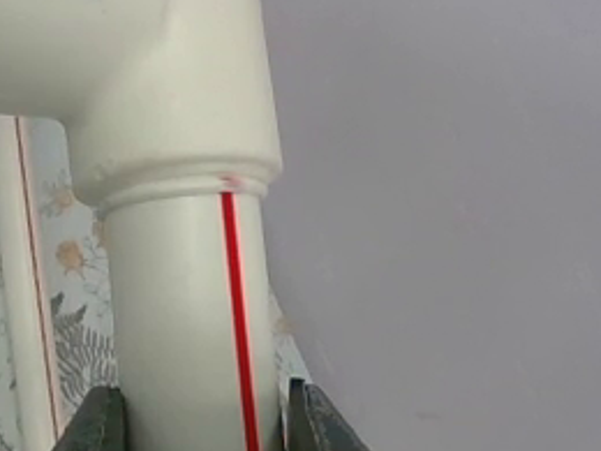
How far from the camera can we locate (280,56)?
63.6 cm

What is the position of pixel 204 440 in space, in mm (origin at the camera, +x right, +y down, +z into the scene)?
(-14, 31, 126)

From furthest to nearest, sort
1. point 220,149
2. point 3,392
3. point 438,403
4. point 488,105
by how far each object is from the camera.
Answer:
point 438,403
point 488,105
point 3,392
point 220,149

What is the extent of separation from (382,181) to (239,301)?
50.2cm

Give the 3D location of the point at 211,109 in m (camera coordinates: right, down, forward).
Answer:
(-0.013, -0.017, 0.133)

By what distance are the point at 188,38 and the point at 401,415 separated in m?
0.59

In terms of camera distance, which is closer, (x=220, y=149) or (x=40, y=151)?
(x=220, y=149)

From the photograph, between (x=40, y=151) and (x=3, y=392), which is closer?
(x=3, y=392)

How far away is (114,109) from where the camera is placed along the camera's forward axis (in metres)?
0.13

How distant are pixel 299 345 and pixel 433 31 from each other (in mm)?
278

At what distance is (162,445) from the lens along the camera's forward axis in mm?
127

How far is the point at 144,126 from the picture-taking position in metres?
0.13

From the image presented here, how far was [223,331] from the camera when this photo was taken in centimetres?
13.0

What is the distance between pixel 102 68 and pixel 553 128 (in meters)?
0.46

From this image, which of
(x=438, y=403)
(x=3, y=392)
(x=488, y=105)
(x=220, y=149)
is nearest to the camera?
(x=220, y=149)

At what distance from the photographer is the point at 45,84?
0.411 feet

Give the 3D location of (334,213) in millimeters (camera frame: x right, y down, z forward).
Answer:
(23, -7, 661)

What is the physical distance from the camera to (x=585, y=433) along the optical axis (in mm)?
610

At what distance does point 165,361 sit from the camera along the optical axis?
12.9 centimetres

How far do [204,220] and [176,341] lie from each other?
0.02 meters

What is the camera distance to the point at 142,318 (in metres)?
0.13

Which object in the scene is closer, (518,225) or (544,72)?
(544,72)

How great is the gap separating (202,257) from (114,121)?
23 mm
